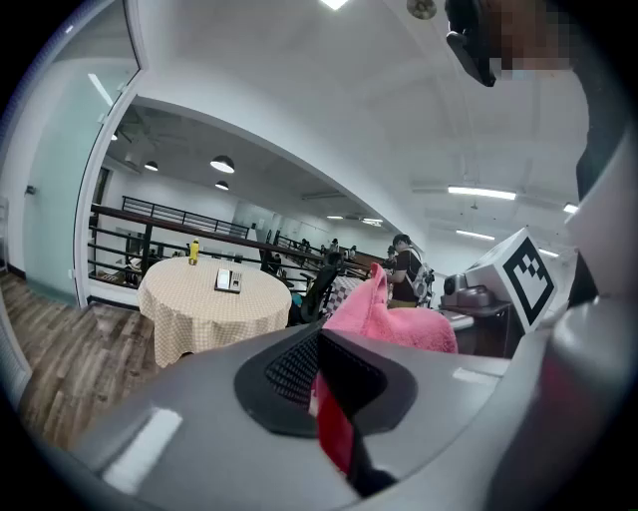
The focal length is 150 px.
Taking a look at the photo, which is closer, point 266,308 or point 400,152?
point 266,308

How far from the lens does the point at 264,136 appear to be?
4.843 ft

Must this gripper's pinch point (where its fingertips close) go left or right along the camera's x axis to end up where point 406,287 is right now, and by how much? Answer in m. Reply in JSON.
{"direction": "right", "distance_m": 0.979}

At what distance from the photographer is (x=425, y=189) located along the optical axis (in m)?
3.70

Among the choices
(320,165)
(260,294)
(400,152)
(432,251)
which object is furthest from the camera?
(432,251)

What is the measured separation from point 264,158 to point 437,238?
25.397 feet

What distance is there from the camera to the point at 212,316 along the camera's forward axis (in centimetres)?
57.5

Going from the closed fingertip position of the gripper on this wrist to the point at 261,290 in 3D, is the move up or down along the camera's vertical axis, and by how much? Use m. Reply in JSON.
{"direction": "down", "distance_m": 0.213}

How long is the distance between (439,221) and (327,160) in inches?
232.82

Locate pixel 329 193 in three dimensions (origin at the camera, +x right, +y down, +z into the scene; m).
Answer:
(0.448, -2.781, 6.559)

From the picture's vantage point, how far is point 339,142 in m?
2.20

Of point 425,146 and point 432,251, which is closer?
point 425,146

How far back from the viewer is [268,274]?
144.8 centimetres

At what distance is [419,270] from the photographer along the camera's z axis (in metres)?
1.53

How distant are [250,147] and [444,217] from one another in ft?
24.88

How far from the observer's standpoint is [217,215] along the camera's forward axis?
6130 millimetres

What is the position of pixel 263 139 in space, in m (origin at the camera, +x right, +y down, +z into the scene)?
(-0.671, -1.381, 1.490)

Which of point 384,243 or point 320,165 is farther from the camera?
point 384,243

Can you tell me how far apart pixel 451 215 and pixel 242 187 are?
8679mm

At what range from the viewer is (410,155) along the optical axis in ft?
9.46

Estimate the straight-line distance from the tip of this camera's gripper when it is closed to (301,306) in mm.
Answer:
1457

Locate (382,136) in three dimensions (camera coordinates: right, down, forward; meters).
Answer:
(1.356, -2.558, 2.634)

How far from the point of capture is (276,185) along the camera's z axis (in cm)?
691.0

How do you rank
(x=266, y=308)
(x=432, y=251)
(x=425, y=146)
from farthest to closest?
(x=432, y=251)
(x=425, y=146)
(x=266, y=308)

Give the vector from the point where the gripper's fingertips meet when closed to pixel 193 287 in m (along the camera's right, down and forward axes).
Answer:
(-0.748, 0.146, 0.616)

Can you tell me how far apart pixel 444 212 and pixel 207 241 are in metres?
9.83

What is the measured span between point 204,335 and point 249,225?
7773mm
